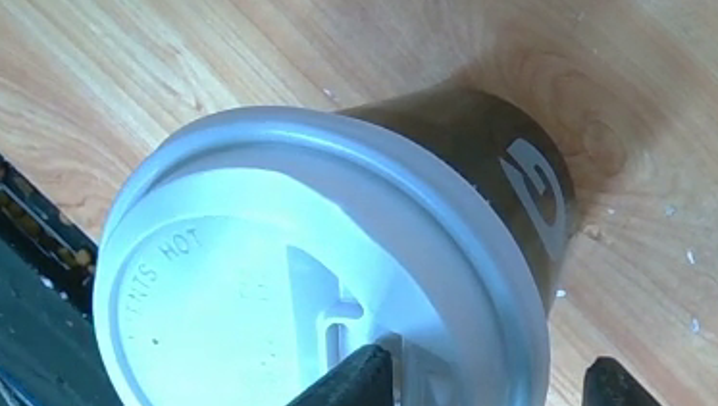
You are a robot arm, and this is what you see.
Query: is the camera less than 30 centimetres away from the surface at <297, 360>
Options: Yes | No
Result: Yes
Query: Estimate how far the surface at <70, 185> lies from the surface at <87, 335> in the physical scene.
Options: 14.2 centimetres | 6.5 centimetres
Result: 6.5 centimetres
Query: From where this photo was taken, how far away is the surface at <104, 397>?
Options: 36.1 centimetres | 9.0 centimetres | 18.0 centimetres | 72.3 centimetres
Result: 36.1 centimetres
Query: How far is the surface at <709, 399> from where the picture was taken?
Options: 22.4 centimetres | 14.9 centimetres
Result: 22.4 centimetres
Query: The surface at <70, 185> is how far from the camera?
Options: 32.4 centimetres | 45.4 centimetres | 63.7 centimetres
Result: 32.4 centimetres
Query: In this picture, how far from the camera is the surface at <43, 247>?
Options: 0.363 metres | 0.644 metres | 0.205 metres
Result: 0.363 metres
